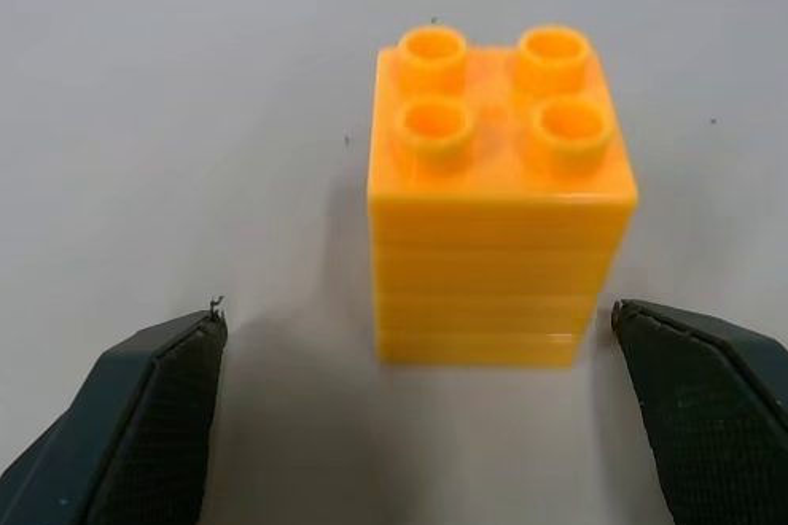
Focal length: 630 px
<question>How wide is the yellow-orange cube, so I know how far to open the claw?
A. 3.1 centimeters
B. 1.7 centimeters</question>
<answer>A</answer>
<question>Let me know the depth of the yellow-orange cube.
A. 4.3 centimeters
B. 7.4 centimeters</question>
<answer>B</answer>
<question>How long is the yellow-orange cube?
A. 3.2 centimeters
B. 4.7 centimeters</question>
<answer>B</answer>
